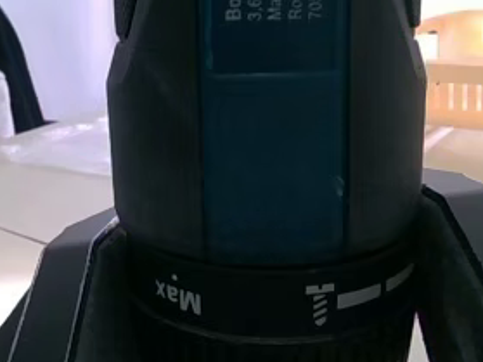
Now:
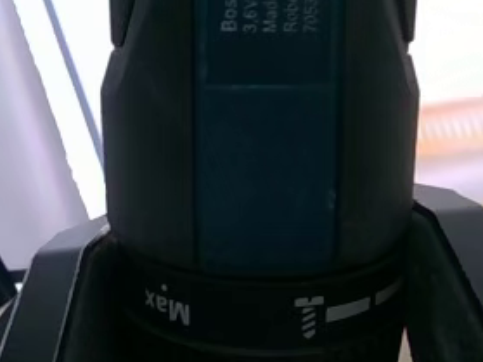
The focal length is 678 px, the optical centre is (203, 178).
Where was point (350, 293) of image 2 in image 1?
on the gripper
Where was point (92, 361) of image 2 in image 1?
on the gripper
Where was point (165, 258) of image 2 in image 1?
on the gripper
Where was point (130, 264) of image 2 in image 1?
on the gripper
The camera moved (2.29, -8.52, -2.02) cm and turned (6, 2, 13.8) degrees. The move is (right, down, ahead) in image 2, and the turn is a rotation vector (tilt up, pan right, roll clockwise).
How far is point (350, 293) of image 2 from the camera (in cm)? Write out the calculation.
In image 1: it moves with the camera, so can't triangulate
Depth by eye ≈ 7.4 cm
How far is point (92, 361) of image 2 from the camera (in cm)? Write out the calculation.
In image 1: it moves with the camera, so can't triangulate
Depth by eye ≈ 7.0 cm
